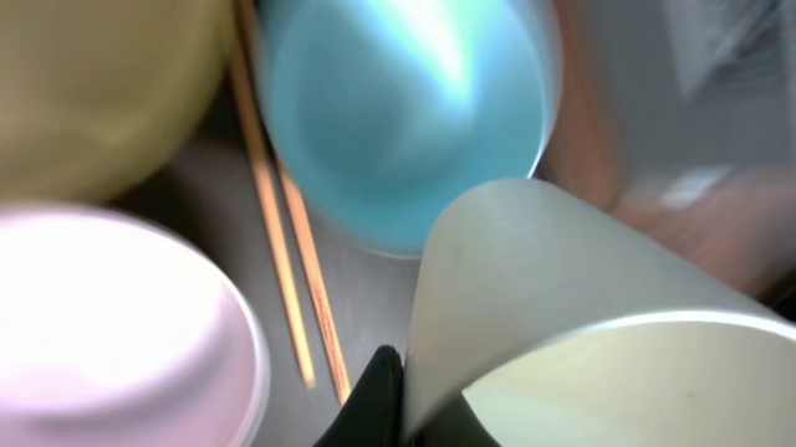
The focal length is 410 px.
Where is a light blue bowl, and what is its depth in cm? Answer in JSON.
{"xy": [411, 86], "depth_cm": 19.7}
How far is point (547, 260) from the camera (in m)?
0.080
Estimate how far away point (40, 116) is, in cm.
15.0
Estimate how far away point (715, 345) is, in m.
0.096
